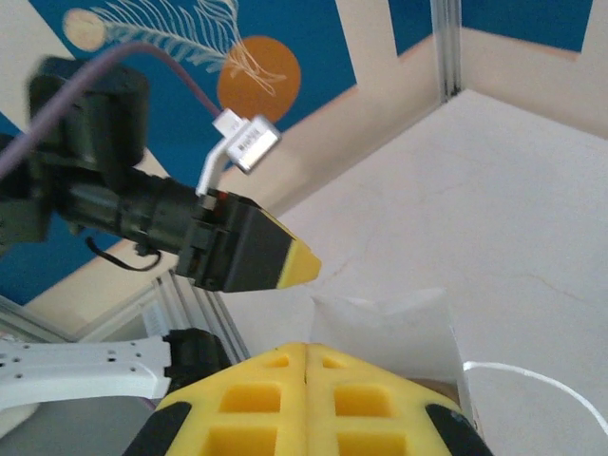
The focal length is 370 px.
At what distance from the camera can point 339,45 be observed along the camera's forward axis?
0.699 m

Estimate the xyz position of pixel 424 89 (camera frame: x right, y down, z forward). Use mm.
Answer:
(285, -323, 868)

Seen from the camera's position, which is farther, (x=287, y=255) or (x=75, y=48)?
(x=75, y=48)

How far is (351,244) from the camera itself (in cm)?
67.6

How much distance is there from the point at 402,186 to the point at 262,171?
281mm

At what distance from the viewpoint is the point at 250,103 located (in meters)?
0.671

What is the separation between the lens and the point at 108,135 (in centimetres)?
24.6

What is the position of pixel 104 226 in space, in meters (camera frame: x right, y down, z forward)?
(-0.151, -0.001, 0.283)

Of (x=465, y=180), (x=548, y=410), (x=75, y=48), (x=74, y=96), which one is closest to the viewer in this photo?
(x=74, y=96)

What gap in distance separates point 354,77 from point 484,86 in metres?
0.303

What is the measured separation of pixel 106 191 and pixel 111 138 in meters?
0.046

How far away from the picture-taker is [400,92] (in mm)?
837

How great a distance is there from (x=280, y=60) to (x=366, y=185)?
287 mm

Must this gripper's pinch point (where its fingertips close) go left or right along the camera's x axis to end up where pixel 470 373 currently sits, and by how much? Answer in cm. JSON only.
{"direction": "right", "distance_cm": 21.7}

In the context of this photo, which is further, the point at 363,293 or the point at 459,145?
the point at 459,145

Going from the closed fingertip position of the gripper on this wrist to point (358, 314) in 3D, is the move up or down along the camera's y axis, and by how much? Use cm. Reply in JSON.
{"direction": "down", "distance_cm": 3.9}

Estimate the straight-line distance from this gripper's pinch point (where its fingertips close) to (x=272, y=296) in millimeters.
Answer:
577

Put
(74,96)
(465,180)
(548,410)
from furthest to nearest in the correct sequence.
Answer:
(465,180) > (548,410) > (74,96)

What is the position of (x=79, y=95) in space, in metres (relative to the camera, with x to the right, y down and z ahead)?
(-0.133, -0.079, 0.221)

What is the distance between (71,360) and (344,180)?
56.6 centimetres

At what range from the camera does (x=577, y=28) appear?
58.6 centimetres

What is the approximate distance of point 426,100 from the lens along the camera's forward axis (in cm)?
88.8

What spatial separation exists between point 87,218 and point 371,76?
659mm

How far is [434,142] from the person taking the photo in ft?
2.533

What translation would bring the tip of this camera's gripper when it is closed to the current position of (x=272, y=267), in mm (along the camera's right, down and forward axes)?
(-21, -7, 156)

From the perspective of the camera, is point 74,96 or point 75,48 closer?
point 74,96

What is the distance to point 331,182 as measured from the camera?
31.33 inches
